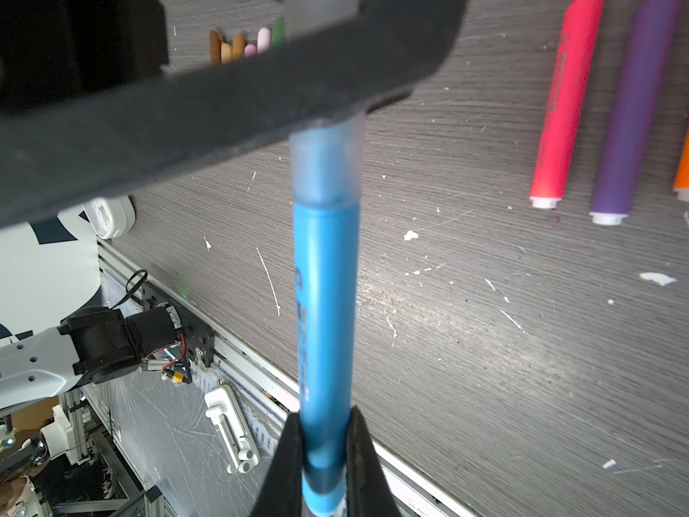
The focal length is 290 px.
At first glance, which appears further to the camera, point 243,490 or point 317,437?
point 243,490

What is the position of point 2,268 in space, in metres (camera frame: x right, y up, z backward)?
(-0.622, -0.016, -0.479)

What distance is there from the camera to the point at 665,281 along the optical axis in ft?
0.554

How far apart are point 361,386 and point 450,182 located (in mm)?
194

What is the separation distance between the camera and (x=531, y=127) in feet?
0.612

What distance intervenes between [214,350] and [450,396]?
335 mm

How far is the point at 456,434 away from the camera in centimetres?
24.4

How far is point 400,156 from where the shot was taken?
9.03 inches

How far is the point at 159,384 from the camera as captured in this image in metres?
0.534

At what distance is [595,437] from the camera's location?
19.7 centimetres

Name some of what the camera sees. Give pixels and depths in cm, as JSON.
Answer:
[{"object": "blue pen", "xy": [327, 313], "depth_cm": 6.5}]

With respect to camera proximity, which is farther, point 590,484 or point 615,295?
point 590,484

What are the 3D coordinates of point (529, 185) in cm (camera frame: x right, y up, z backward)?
(11.6, 4.3, -19.2)

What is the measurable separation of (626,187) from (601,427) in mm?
139

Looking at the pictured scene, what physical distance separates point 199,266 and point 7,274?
42.0 cm

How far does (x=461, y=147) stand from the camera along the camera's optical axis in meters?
0.207

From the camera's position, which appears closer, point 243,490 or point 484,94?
point 484,94

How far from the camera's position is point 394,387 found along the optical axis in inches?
10.55
